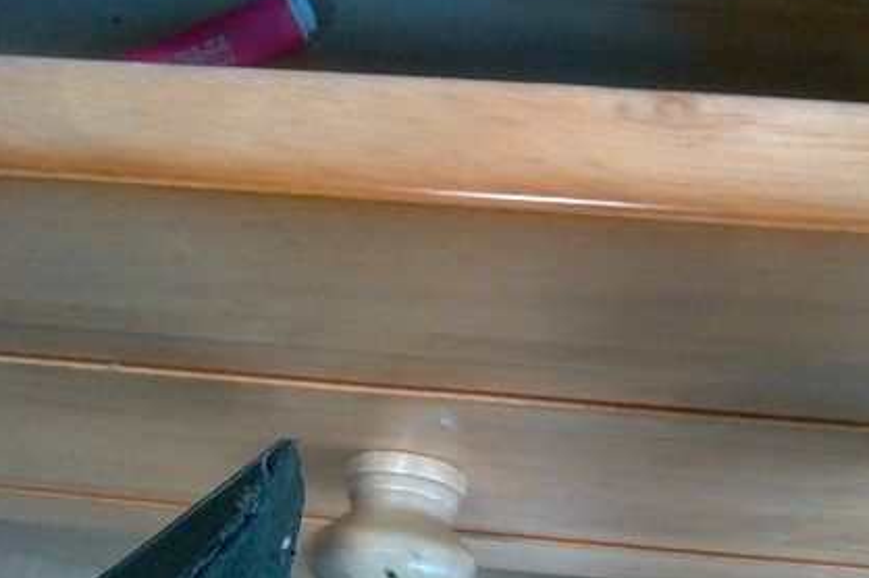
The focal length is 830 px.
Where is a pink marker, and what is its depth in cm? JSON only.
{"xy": [221, 30], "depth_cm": 22.4}
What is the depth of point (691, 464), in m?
0.10
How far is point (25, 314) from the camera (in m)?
0.09
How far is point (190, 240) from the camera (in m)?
0.07
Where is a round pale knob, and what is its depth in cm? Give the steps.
Position in the image: (393, 531)
Opposite edges: (317, 531), (454, 531)
Size in pixels = 454 - 317 = 137 px
Real size ≈ 1.8 cm
Distance = focal length * real size / size in pixels = 830 * 1.8 / 137 = 10.9 cm
